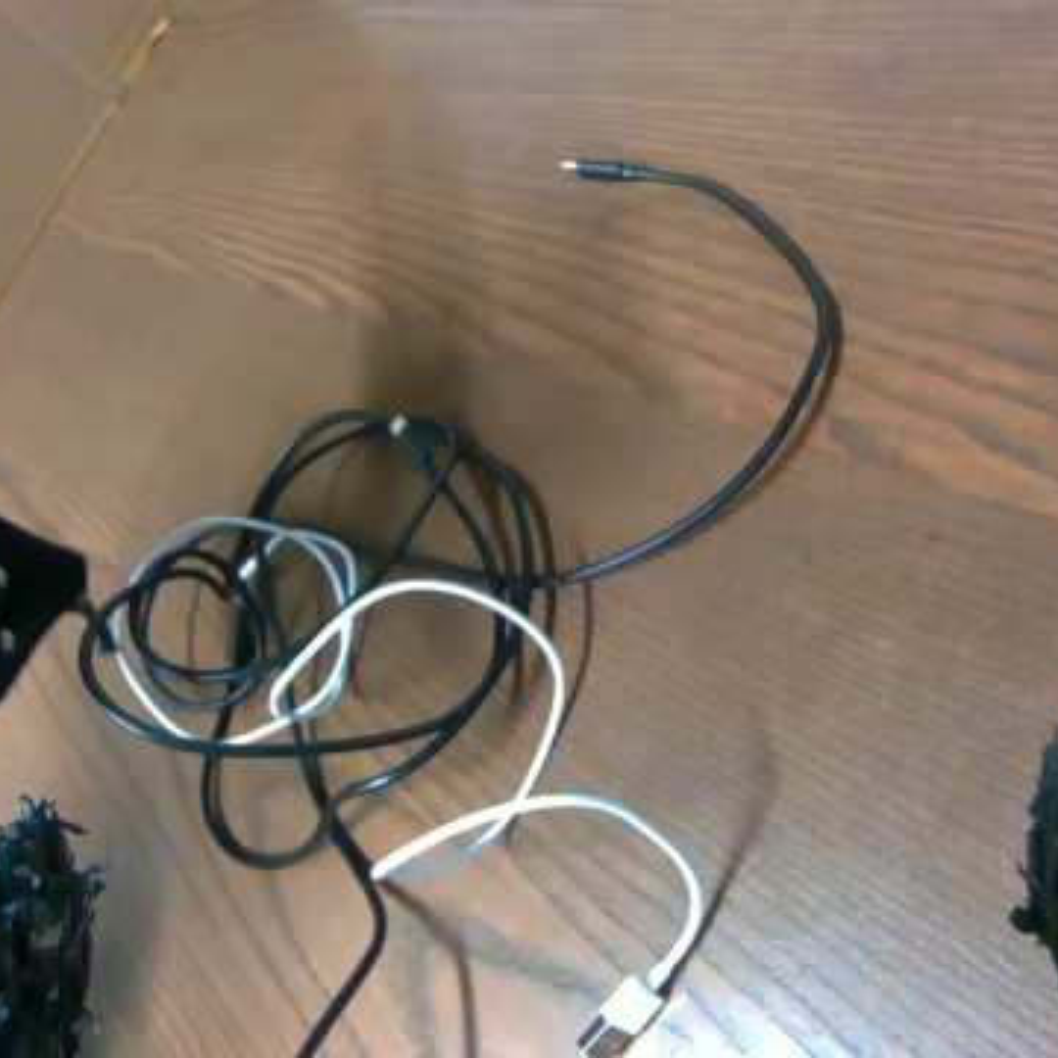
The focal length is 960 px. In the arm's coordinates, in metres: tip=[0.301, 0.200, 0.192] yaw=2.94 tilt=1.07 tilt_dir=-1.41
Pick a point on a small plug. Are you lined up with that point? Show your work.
Small plug: at (630, 1009)
Where the gripper would land, going straight down: (946, 1001)
Gap right in the image ≈ -0.090 m
Gap up in the image ≈ 0.001 m
Image right, in the arm's axes = (cos(yaw), sin(yaw)) = (cos(2.94), sin(2.94)) = (-0.980, 0.200)
Image up, in the arm's axes = (-sin(yaw), cos(yaw)) = (-0.200, -0.980)
Move = gap right · image right + gap up · image up = -0.090 · (-0.980, 0.200) + 0.001 · (-0.200, -0.980) = (0.088, -0.019) m
New position = tip + move = (0.301, 0.200) + (0.088, -0.019) = (0.389, 0.181) m
Distance to move = √(0.088² + (-0.019)²) = 0.090 m
Lined up (within 0.02 m)? 0.090 ≥ 0.02, so no
